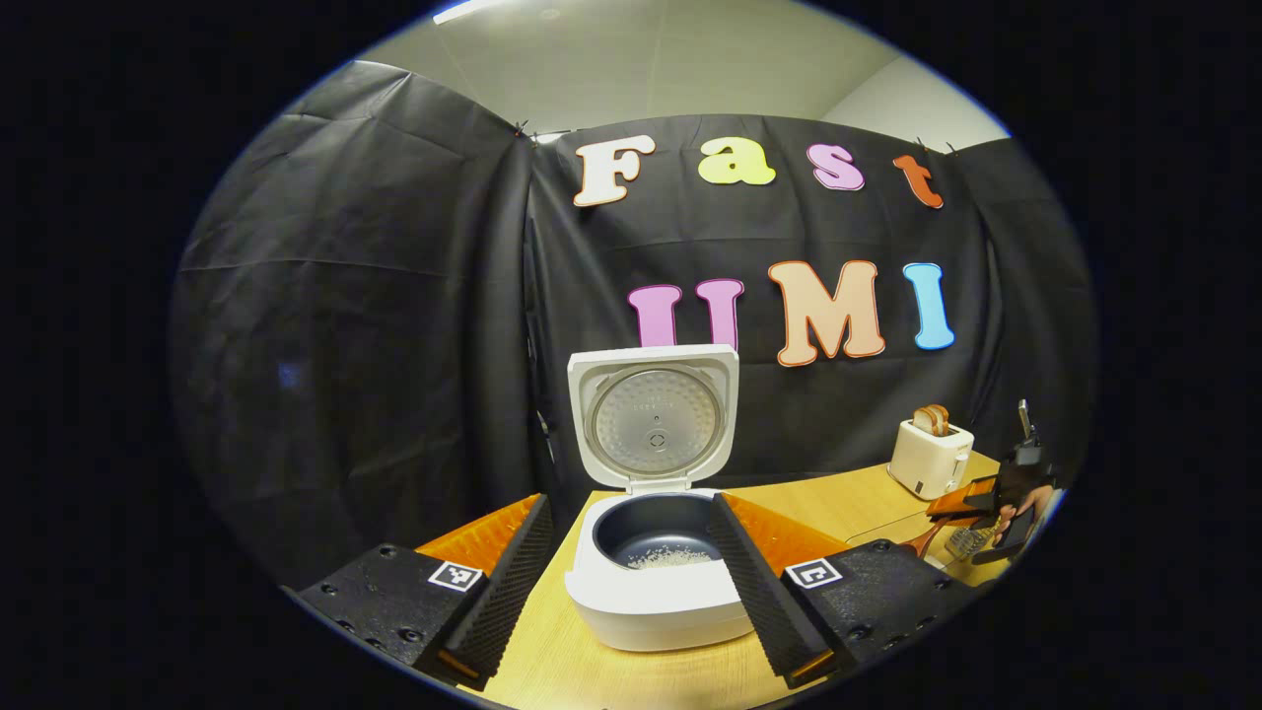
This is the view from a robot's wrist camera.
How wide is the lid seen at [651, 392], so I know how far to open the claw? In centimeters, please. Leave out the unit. 22.5
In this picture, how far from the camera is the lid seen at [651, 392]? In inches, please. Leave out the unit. 16.4
